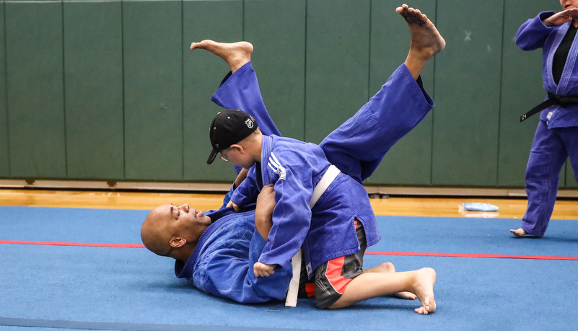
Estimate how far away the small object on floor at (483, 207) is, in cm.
931.6
